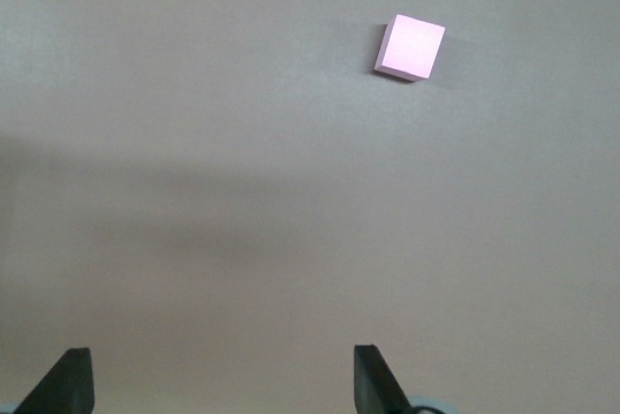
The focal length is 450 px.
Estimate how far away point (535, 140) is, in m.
0.591
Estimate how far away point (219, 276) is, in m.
0.667
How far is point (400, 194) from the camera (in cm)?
62.1
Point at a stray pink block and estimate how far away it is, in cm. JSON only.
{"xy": [410, 43], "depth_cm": 53.4}
